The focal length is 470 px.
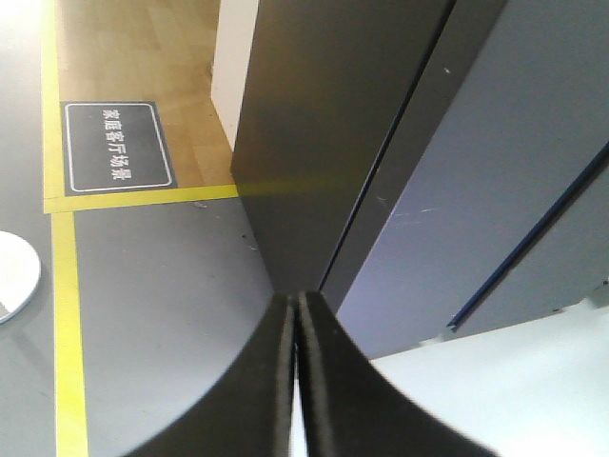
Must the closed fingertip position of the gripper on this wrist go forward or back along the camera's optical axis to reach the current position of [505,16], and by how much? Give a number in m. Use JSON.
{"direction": "forward", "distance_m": 0.383}

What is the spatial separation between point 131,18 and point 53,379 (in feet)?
5.495

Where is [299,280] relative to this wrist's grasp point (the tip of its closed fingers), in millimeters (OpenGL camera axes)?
(14, -136, -964)

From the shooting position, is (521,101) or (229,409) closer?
(229,409)

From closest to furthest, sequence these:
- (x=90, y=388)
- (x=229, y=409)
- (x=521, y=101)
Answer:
(x=229, y=409)
(x=521, y=101)
(x=90, y=388)

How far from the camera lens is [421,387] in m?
1.180

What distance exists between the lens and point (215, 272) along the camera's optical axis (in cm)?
129.1

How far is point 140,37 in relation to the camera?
80.50 inches

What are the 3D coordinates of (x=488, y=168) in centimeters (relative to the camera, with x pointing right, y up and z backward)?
(29.6, 6.0, -71.4)

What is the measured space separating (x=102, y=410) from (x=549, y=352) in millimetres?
1170

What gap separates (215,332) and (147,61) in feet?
4.104

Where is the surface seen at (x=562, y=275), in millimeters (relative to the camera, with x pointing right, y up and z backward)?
(662, -164, -1160)

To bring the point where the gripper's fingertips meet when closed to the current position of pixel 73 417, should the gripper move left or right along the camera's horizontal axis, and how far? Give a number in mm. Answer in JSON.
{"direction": "left", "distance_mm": 456}

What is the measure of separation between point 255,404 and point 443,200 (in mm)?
709

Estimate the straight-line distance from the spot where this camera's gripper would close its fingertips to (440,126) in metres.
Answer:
0.541

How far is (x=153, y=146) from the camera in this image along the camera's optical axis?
1.590m

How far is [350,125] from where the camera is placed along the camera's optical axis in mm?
797

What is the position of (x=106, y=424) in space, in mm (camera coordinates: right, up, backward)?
(-390, -449, -988)

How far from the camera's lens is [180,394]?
1.057m

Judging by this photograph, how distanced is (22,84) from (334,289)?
1406 millimetres

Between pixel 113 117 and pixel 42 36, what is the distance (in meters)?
0.584

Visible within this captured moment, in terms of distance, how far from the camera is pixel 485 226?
0.849m

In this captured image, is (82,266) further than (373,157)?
Yes

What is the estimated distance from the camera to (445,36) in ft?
1.898

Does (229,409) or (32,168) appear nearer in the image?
(229,409)

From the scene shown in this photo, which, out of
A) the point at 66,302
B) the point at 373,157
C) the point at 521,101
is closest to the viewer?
the point at 521,101

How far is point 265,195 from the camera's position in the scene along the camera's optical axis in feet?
4.072
